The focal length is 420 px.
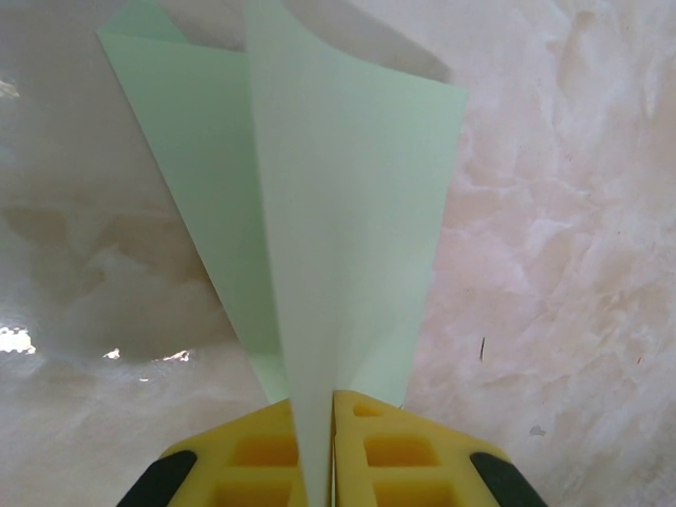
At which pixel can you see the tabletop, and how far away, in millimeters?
[570,264], 160 millimeters

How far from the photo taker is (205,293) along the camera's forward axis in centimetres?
9.9

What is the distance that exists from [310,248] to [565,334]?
130 mm

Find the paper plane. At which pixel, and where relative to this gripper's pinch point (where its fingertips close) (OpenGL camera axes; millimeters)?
(349, 211), offset (4, 46, -14)

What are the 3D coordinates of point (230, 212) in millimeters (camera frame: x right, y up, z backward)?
(-23, 10, -94)

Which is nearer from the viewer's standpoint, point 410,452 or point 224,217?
point 410,452

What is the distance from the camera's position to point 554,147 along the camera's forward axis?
13.4cm

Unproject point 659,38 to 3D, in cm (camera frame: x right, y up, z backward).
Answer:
(11.0, 7.3, -13.8)

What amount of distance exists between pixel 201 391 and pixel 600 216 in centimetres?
15.4

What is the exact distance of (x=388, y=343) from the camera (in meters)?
0.130

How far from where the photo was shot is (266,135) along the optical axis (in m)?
0.092

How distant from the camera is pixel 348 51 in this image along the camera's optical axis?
0.094 metres

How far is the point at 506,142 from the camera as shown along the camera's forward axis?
124 mm

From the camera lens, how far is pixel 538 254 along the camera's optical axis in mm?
149

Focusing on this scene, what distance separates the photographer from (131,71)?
0.077 metres

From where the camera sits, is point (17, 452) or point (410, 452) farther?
point (17, 452)

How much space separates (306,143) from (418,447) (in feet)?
0.222

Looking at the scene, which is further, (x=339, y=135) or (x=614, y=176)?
(x=614, y=176)

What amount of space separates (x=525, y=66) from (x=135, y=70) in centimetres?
10.2
